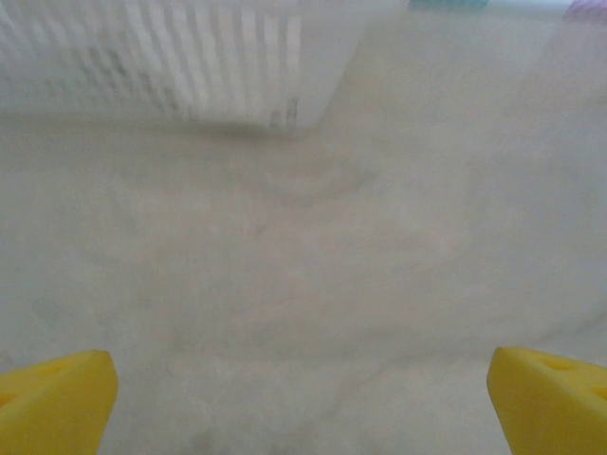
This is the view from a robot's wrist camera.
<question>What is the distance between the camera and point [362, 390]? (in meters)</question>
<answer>About 0.166 m.</answer>
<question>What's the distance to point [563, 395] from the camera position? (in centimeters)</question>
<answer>About 6.8 cm.</answer>
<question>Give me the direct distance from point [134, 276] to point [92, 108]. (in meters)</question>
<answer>About 0.126 m.</answer>
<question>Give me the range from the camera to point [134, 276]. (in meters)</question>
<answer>About 0.192 m.</answer>
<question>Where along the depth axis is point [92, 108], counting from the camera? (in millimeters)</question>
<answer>About 243 mm.</answer>
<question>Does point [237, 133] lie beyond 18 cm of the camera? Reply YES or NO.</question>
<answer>YES.</answer>
